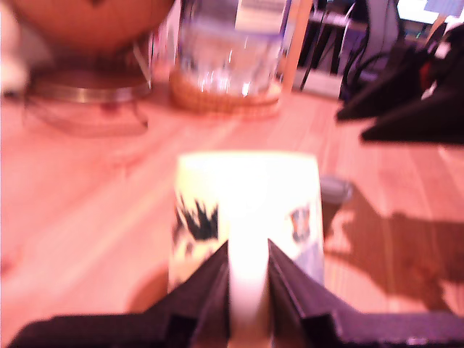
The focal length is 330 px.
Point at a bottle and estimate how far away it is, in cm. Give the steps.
Location: (230, 39)
Edge pixels: (178, 48), (280, 48)
Size in pixels = 280 - 178 = 102 px
Physical size: about 14.8 cm
Distance = focal length * physical size / size in pixels = 330 * 14.8 / 102 = 47.9 cm
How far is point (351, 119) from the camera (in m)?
0.274
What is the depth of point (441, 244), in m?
0.290
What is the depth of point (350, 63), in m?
2.369
